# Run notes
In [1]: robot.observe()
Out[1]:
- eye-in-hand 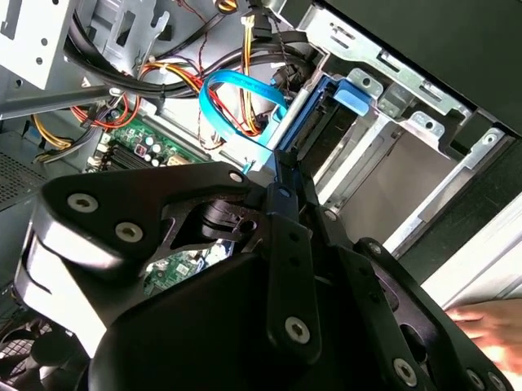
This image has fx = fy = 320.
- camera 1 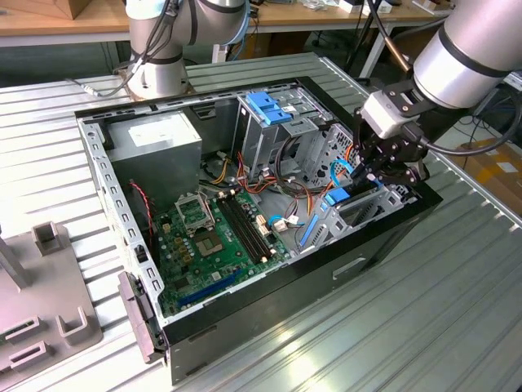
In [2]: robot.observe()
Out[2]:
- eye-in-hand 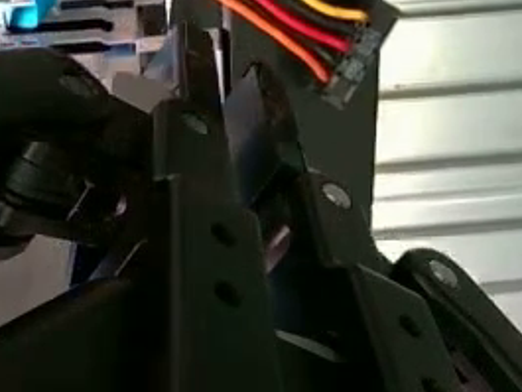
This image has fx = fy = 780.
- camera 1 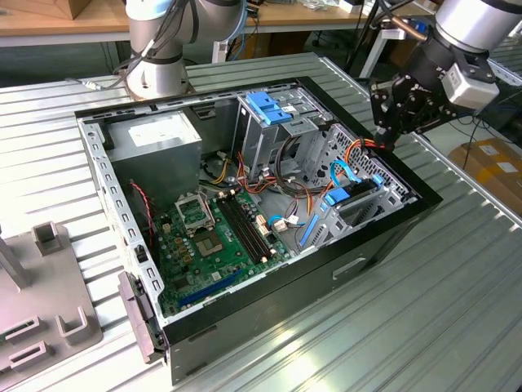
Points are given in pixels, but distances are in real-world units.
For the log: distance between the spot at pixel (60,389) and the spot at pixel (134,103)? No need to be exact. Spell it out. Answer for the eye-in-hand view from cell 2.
sixty-five millimetres
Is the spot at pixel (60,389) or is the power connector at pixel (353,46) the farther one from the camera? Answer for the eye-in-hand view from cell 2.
the power connector at pixel (353,46)
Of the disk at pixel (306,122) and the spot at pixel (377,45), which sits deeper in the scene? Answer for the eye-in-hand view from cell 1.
the disk at pixel (306,122)
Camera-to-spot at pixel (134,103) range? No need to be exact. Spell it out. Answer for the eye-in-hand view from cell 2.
one hundred twenty-eight millimetres
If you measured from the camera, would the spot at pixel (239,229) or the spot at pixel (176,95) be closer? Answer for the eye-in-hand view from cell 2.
the spot at pixel (239,229)
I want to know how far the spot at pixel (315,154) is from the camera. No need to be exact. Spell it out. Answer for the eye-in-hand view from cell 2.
one hundred ninety-eight millimetres
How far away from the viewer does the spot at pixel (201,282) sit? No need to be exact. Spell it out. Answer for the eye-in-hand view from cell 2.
eighty-four millimetres
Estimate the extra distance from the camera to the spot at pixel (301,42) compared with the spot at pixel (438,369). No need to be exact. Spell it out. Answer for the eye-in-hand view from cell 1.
one hundred seventy-four millimetres
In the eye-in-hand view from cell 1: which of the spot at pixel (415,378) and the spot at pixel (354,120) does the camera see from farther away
the spot at pixel (354,120)
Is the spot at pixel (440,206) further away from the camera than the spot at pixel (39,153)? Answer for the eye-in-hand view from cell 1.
no
